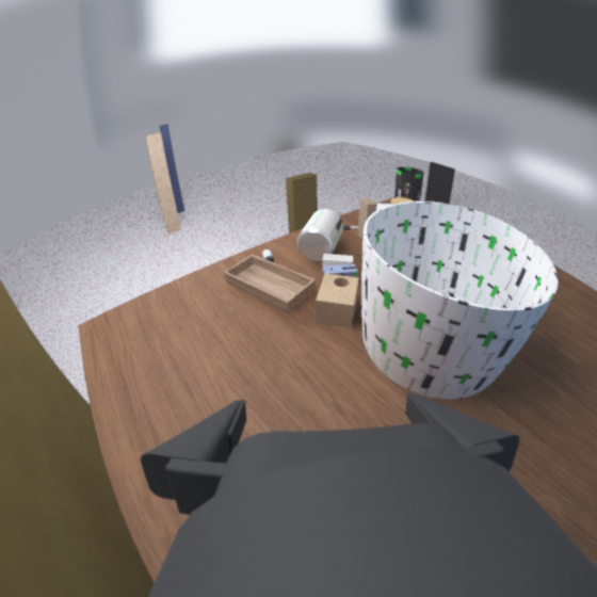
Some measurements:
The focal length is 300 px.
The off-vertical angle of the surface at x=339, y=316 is 0°.
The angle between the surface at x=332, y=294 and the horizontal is 0°.
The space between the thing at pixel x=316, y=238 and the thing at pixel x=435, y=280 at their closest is 129mm.
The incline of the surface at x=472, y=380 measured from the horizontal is 84°.
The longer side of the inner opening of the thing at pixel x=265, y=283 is 147mm.
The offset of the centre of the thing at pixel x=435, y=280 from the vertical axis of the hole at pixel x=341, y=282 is 165mm.
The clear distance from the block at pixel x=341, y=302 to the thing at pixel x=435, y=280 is 12mm.
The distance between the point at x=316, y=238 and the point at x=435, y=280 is 237mm.
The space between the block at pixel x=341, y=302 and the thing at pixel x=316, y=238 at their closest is 97mm.
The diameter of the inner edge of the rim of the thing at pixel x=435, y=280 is 254mm.
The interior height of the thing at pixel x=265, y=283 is 21mm.
